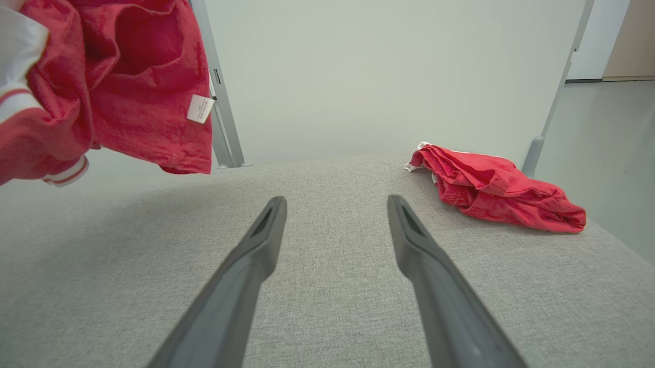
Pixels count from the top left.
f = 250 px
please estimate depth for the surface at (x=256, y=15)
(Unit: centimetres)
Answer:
57.1 centimetres
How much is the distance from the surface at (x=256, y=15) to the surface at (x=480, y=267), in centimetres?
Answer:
65.1 centimetres
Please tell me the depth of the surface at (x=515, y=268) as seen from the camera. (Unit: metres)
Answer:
0.226 metres
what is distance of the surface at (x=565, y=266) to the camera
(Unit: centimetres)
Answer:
22.5 centimetres
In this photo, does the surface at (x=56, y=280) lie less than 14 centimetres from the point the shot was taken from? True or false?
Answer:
false
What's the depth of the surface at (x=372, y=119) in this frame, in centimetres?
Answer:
71.8 centimetres
